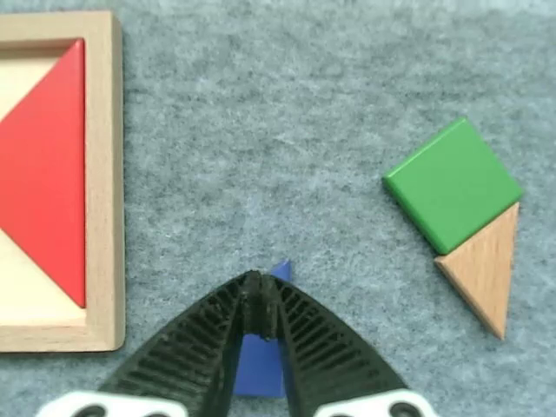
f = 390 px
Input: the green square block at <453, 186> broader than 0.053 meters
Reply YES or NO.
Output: NO
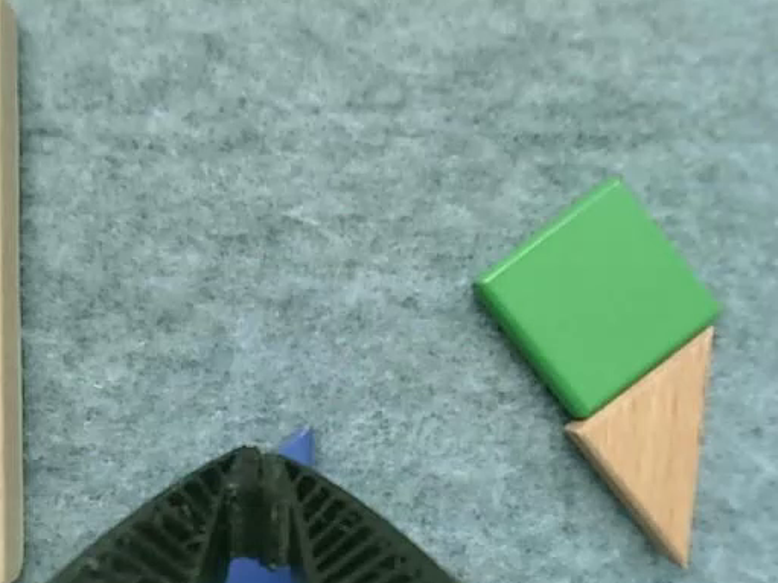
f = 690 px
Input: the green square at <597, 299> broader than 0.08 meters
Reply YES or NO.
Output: NO
